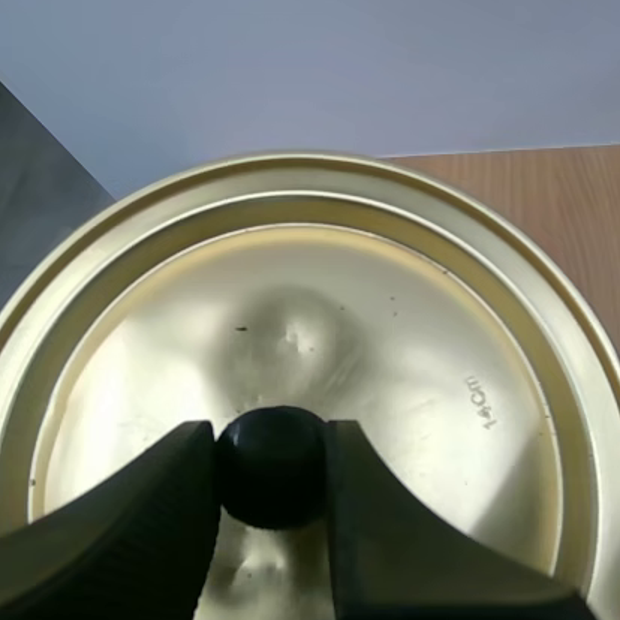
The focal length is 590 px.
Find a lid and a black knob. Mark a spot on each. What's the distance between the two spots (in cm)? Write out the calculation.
Lid: pixel (339, 286), depth ≈ 15.7 cm
Black knob: pixel (271, 459), depth ≈ 11.3 cm
Difference across the image ≈ 3.7 cm
Depth difference = 15.7 - 11.3 = 4.4 cm
Distance = √(difference across the image² + depth difference²) = √(3.7² + 4.4²) = 5.7 cm
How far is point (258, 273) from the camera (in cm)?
16.0
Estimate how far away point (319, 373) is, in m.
0.150
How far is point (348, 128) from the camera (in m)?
0.489
